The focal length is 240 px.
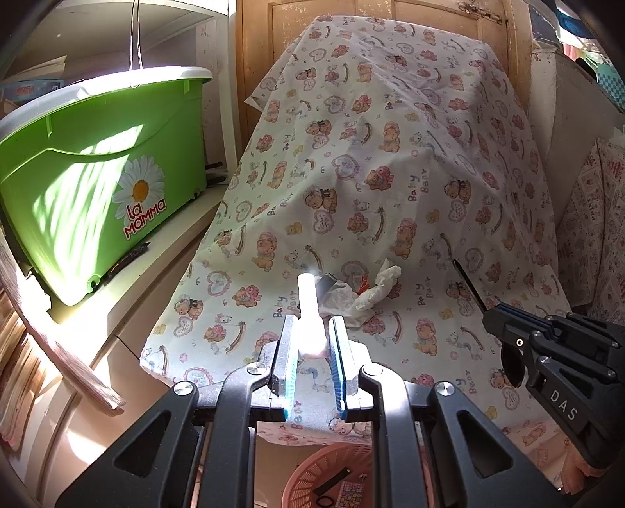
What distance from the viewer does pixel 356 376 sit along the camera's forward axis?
0.08m

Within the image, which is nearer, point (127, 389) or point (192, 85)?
point (127, 389)

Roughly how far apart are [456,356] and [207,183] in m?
0.57

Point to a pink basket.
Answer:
(333,476)

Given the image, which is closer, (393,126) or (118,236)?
(393,126)

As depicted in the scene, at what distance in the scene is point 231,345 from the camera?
0.734 feet

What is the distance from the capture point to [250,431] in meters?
0.06

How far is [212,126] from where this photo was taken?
1.550ft

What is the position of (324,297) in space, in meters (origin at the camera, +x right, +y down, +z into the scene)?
(0.015, 0.040, 0.258)

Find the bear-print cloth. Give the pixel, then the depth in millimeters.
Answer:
(390, 176), 253 millimeters

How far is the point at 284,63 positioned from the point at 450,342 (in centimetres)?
54.0

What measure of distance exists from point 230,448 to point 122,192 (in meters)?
0.36

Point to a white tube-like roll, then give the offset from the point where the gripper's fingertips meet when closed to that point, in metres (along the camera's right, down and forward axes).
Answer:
[308, 300], offset (-0.002, -0.010, 0.018)

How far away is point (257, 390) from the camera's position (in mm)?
73

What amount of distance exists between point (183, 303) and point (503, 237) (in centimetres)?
42.3

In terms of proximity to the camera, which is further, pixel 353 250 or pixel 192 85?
pixel 192 85

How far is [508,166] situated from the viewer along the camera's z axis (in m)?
0.27

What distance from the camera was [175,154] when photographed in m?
0.35

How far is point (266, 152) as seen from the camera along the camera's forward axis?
0.35 m

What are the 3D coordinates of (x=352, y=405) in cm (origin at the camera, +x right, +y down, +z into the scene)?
(1.4, 4.7, 6.8)
